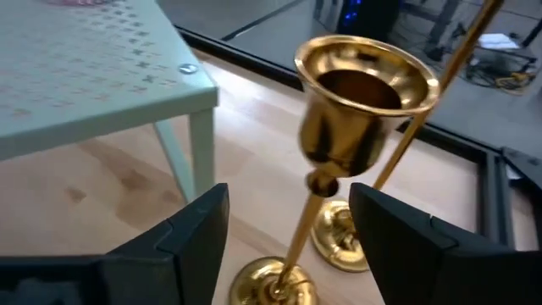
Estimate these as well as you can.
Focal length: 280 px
<question>I'm aiming for the cup @ [360, 93]: left or right from here?</question>
<answer>right</answer>
<question>Teleop check: in the wrist view, should I jog up or down to line up with the cup @ [360, 93], and how far in inches?</question>
<answer>up: 1.7 inches</answer>
<question>From where this photo was taken, how far away is the cup @ [360, 93] in inches?</question>
<answer>3.0 inches</answer>
